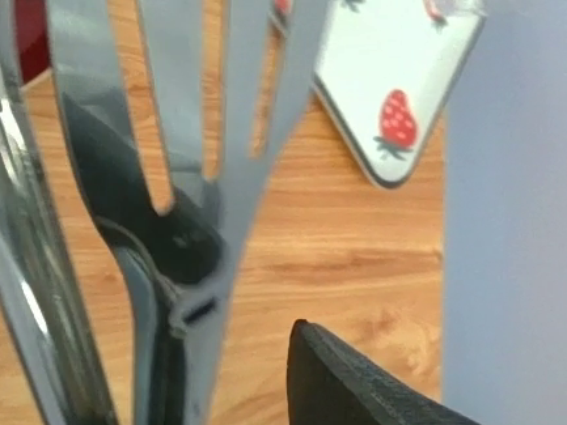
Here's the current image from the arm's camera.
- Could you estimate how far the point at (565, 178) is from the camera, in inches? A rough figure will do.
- around 33 inches
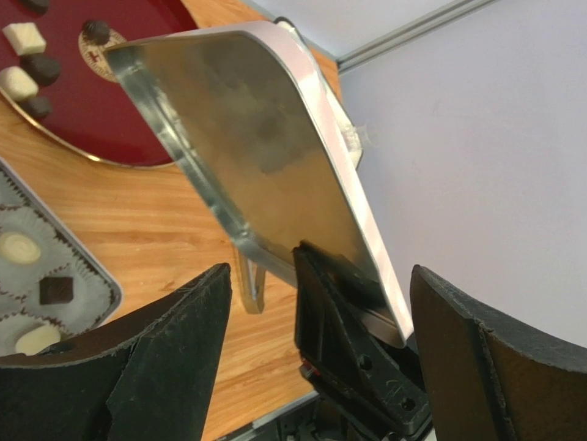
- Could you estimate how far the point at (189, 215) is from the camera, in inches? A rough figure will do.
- around 22 inches
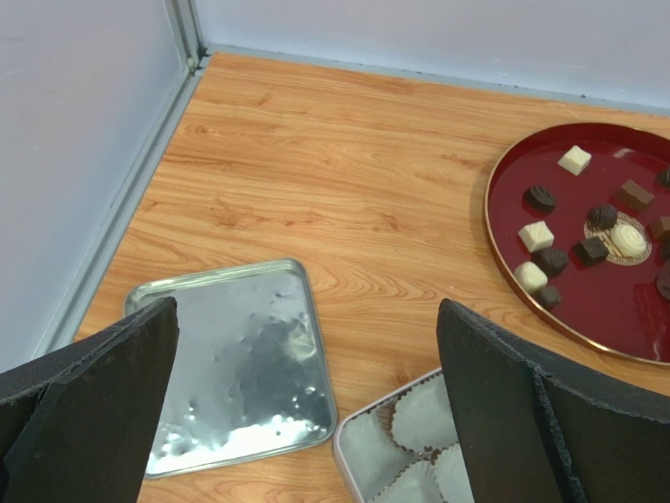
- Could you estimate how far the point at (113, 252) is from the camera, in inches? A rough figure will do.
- around 20 inches
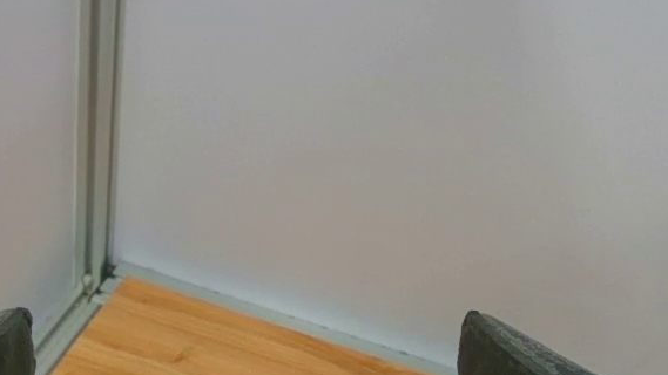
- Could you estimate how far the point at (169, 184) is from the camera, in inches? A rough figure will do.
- around 29 inches
